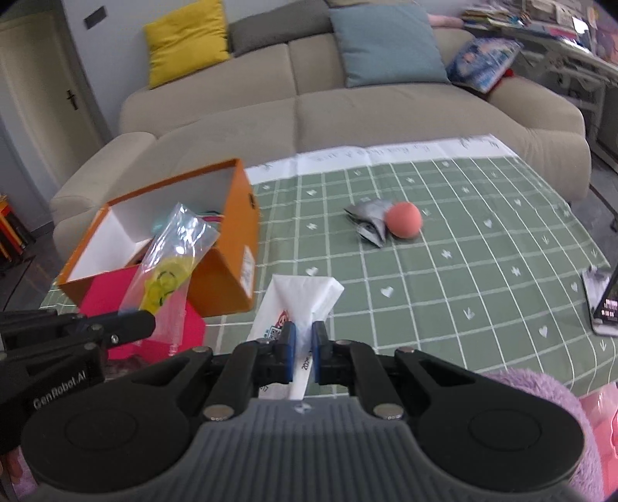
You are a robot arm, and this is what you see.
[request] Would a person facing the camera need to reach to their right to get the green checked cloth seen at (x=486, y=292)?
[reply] no
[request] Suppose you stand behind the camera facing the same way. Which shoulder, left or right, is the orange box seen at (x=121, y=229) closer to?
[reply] left
